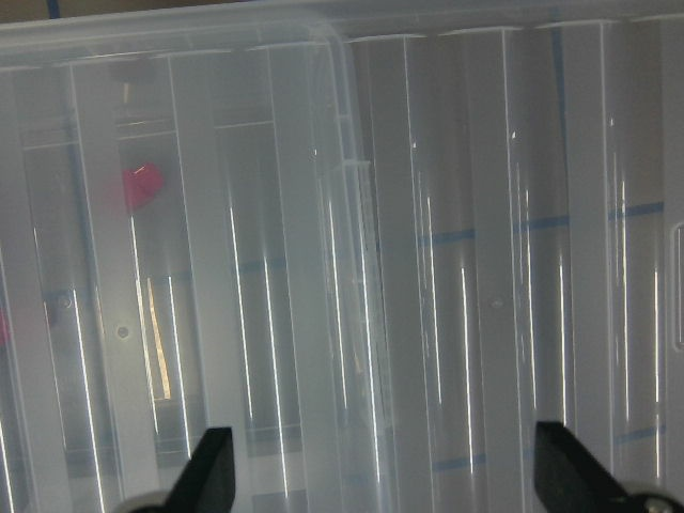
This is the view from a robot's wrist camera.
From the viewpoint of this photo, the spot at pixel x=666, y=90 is 50 cm away.
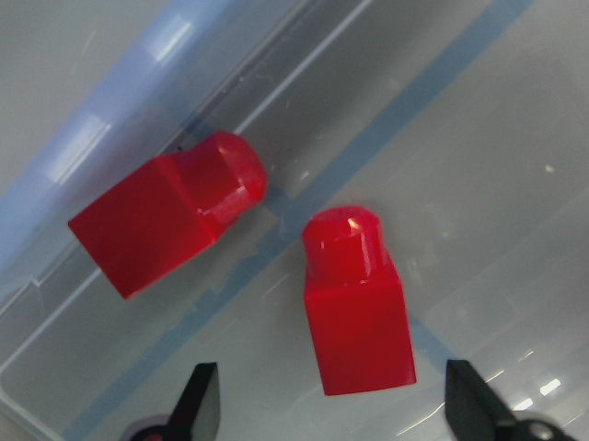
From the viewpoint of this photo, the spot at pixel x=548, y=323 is 17 cm away.
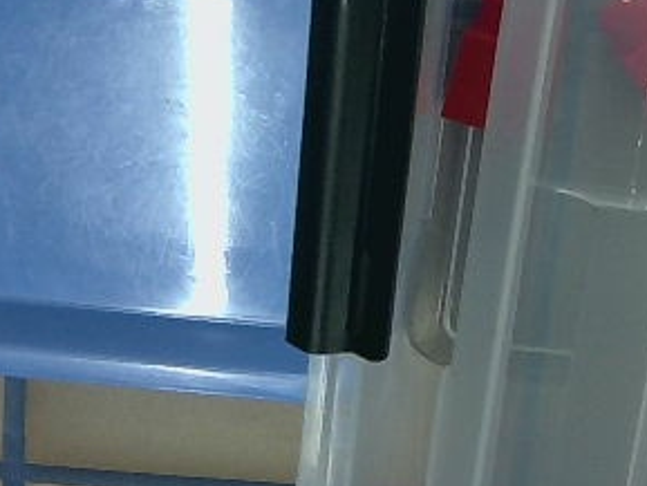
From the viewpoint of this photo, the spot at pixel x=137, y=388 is 47 cm away.
